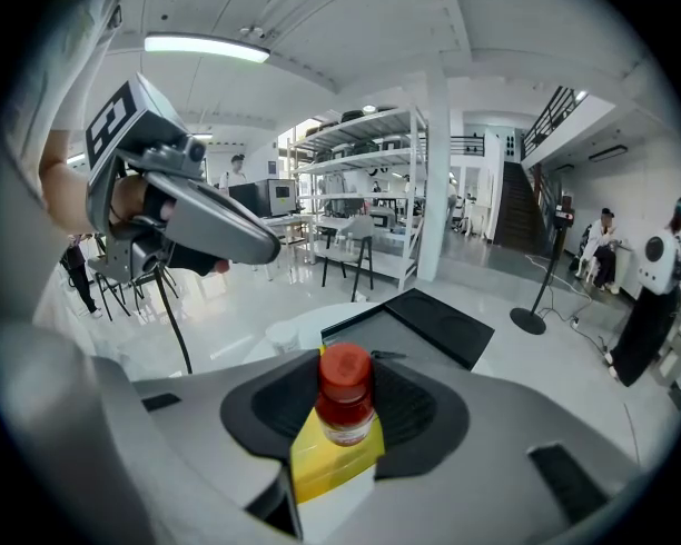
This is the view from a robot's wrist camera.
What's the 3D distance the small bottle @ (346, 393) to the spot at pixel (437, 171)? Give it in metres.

2.13 m

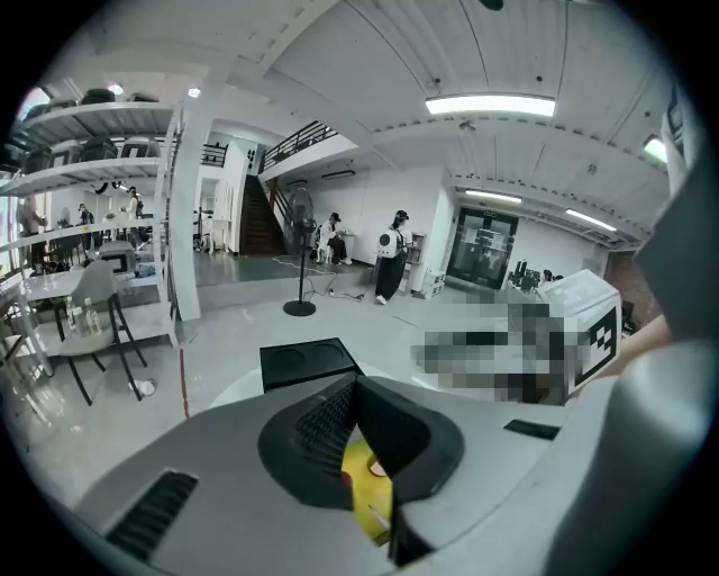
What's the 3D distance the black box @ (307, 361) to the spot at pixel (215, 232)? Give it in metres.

4.61 m

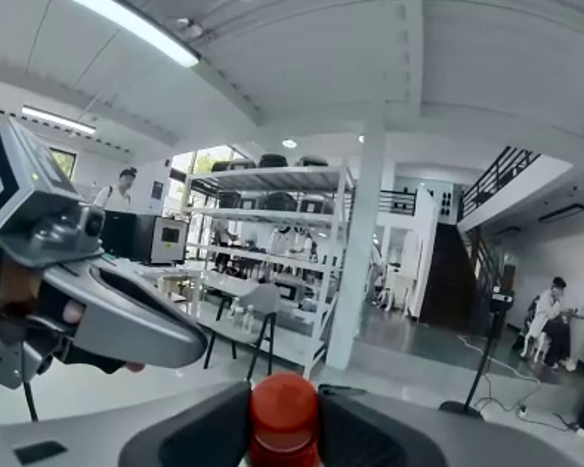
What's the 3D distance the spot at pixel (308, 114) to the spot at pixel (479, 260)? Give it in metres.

4.93 m

